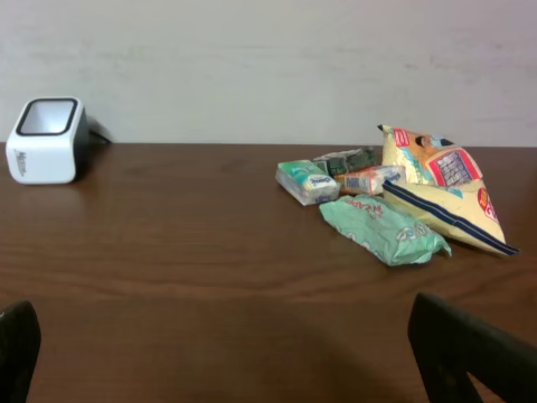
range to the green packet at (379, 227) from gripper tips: 308 mm
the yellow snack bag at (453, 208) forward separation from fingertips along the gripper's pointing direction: 247 mm
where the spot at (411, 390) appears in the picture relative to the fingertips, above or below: Below
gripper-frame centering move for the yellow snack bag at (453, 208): Right 229 mm, down 83 mm
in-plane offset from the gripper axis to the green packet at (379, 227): Right 158 mm, down 102 mm
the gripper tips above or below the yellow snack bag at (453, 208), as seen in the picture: Below
